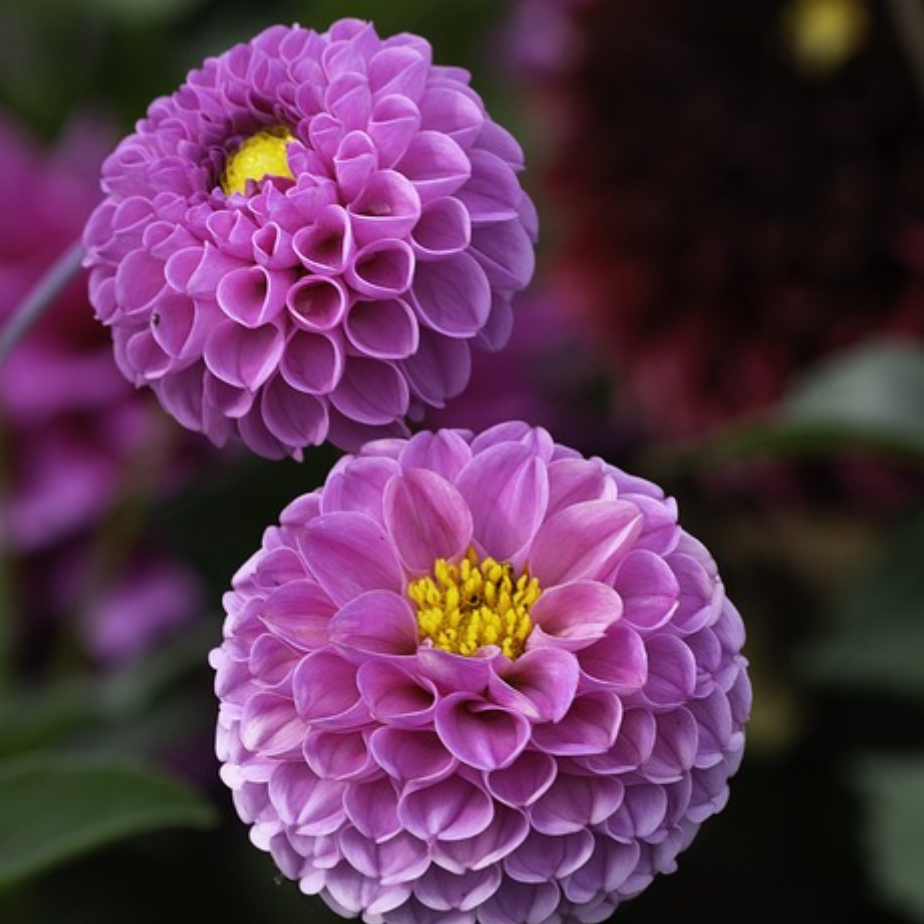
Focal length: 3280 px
What's the range from the camera to the layered petal rosette at 480,688? Looks like 318 mm.
